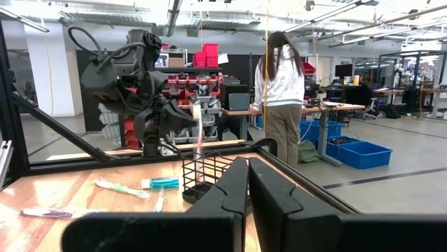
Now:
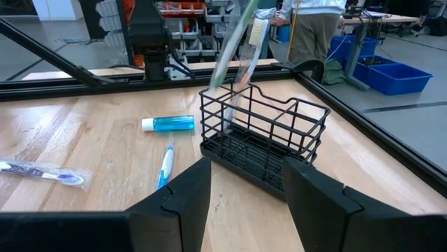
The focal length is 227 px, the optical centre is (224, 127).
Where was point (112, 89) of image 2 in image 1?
[117, 164]
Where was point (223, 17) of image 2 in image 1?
[207, 110]
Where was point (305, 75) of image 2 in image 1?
[263, 149]
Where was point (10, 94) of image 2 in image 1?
[40, 169]
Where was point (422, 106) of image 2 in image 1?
[392, 177]
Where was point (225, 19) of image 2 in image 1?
[208, 112]
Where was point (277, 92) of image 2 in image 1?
hidden
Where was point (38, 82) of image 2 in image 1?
[61, 161]
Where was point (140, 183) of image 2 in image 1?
hidden
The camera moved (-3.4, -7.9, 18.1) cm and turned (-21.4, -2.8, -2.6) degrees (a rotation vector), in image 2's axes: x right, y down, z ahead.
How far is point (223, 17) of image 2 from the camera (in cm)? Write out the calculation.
Same point in image 1: (207, 110)
Lens distortion: small
Without the rotation = (207, 110) rotated by (21.4, 2.8, 2.6) degrees = (220, 17)
Disparity in x = 220 − 223 = -3 px, too small to triangulate
Estimated depth ≈ 194.3 cm
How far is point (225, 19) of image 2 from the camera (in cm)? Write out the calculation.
Same point in image 1: (208, 112)
Lens distortion: small
Without the rotation = (208, 112) rotated by (21.4, 2.8, 2.6) degrees = (221, 20)
Disparity in x = 221 − 225 = -4 px, too small to triangulate
Estimated depth ≈ 195.1 cm
